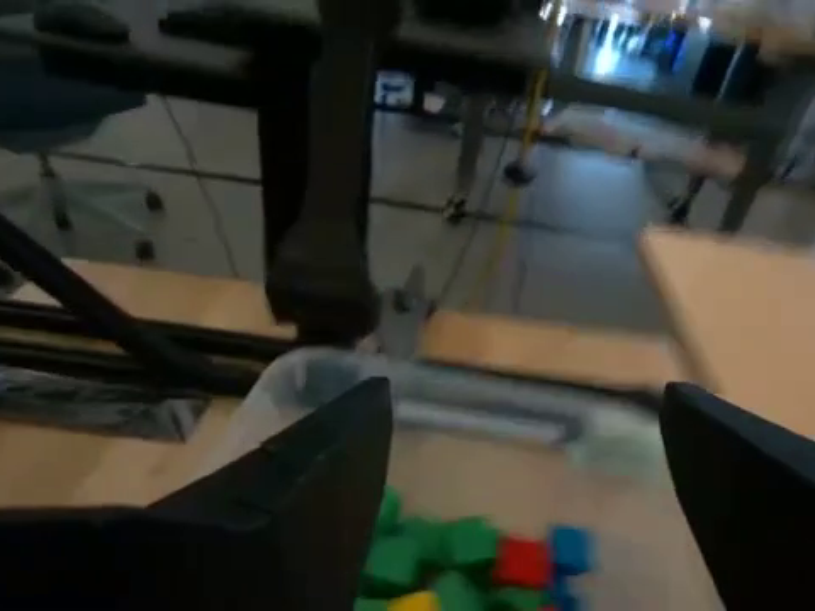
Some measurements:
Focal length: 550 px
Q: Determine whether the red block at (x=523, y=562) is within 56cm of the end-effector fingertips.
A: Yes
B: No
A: A
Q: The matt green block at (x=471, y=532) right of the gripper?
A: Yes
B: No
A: B
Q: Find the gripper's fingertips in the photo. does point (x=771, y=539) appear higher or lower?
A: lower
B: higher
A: A
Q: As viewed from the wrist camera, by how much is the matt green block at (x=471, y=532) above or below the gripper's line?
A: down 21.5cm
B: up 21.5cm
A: A
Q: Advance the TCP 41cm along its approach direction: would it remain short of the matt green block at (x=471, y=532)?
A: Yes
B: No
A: B
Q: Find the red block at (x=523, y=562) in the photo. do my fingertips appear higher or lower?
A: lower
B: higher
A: B
